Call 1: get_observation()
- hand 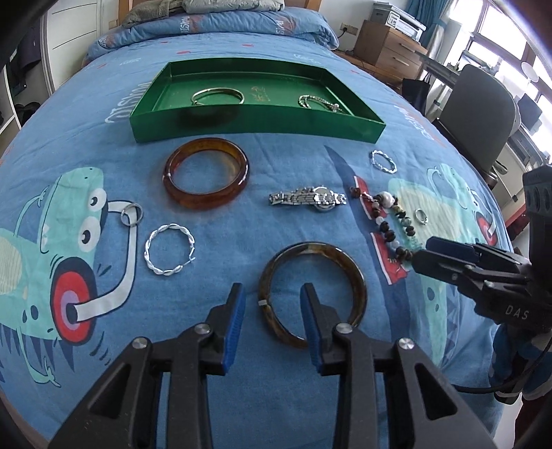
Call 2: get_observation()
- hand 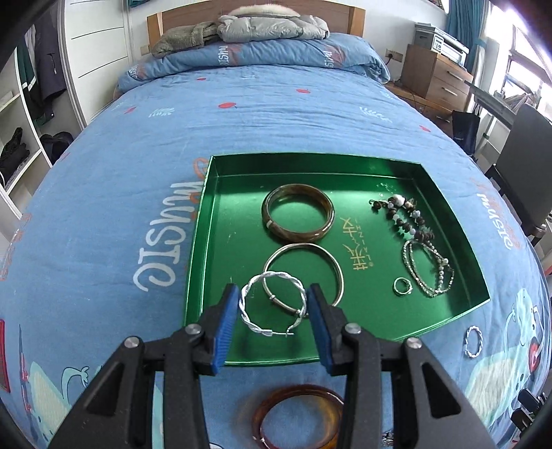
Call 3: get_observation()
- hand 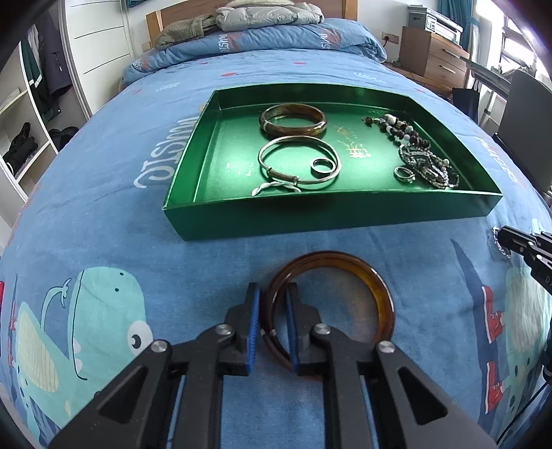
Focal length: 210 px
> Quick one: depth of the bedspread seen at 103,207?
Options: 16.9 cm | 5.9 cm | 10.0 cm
16.9 cm
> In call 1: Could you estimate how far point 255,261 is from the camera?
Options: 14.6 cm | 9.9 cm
14.6 cm
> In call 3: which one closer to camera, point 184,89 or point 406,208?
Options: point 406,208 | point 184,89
point 406,208
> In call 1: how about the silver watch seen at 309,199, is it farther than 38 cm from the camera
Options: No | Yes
No
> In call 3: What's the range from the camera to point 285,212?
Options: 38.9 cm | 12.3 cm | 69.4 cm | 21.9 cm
12.3 cm
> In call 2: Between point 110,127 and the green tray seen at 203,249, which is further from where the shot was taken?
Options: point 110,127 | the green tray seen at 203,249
point 110,127
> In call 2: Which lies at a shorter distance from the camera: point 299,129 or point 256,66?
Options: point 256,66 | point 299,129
point 299,129
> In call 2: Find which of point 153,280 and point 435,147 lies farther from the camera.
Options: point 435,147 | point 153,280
point 435,147
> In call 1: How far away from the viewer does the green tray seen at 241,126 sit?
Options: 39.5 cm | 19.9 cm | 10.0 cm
19.9 cm
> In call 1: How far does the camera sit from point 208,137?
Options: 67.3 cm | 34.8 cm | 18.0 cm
18.0 cm
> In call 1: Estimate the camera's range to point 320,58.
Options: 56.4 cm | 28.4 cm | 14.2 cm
56.4 cm
